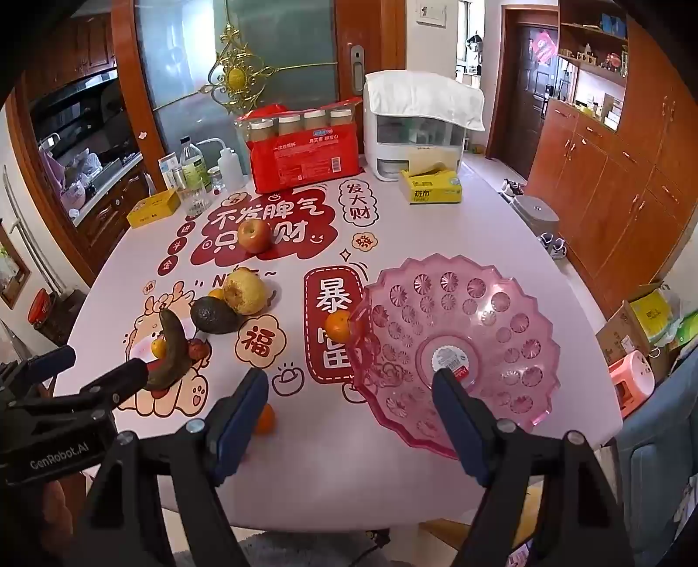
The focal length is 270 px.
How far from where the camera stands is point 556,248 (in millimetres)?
1445

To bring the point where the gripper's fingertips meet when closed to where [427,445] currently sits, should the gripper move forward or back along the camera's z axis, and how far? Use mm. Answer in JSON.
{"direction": "forward", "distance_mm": 86}

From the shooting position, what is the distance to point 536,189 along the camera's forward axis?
5.467 feet

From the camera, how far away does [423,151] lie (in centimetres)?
52.7

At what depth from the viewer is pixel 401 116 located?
47.7 centimetres

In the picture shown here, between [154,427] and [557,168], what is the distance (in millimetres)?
2445

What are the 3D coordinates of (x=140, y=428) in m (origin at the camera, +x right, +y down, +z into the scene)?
(-0.318, 0.194, 0.275)

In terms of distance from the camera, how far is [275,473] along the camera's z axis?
0.258 meters

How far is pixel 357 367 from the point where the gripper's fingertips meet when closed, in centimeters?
14.7

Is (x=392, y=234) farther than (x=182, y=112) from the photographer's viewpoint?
No

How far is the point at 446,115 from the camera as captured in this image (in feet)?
1.567

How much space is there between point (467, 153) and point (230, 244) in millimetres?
3183

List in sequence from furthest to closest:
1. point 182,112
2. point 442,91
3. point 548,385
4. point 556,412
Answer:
1. point 182,112
2. point 442,91
3. point 556,412
4. point 548,385

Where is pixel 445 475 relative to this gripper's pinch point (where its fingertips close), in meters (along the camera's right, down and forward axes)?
(0.110, 0.169, 0.119)

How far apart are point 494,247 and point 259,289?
454 mm

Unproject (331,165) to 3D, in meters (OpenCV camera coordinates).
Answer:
(-0.048, -0.349, 0.631)

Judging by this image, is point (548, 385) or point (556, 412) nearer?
point (548, 385)

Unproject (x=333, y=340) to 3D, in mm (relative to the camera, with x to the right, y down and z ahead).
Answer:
(-21, 54, 356)

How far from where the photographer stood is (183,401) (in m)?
0.310

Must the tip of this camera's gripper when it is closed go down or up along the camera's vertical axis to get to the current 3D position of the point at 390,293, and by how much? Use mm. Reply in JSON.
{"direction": "up", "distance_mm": 46}

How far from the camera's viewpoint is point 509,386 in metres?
0.283

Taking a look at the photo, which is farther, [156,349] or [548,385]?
[156,349]

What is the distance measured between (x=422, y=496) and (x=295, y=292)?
350 millimetres

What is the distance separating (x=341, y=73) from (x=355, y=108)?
0.131 metres

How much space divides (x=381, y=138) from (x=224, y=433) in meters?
0.649

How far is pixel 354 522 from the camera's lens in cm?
22.0

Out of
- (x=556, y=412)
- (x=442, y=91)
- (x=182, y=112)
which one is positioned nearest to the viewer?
(x=556, y=412)
